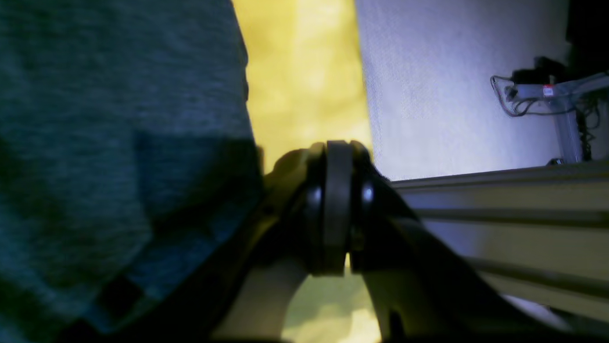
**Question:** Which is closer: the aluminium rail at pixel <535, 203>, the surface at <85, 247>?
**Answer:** The surface at <85, 247> is closest.

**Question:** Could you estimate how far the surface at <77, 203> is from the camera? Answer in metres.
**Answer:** About 0.097 m from the camera.

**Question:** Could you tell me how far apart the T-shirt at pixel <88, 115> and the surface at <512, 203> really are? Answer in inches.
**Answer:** Approximately 7.2 in.

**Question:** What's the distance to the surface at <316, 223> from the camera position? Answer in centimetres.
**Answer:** Somewhere near 9.7 cm.

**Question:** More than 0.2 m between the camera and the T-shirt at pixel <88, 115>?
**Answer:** nope

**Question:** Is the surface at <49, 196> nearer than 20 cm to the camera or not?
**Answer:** yep

